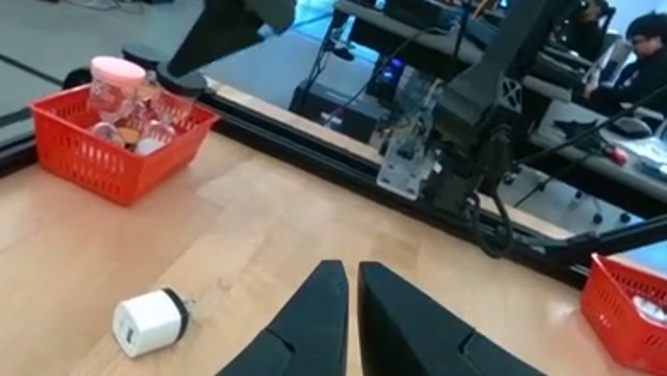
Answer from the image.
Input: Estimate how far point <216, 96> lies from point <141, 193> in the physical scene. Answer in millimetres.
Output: 274 millimetres.
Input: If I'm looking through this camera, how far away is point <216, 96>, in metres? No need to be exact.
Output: 0.71 metres.
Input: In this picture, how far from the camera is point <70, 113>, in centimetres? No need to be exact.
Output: 47 centimetres.
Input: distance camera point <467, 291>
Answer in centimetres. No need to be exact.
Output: 54 centimetres.
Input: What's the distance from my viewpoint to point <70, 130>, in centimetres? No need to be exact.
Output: 43 centimetres.
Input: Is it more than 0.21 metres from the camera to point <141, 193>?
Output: Yes.
